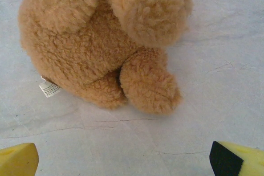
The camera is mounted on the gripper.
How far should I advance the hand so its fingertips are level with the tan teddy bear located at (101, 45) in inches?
2.9 inches.
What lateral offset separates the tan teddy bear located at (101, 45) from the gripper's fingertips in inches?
Left by 0.7 inches.
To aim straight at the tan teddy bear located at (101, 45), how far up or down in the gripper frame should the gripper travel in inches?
Up by 1.6 inches.
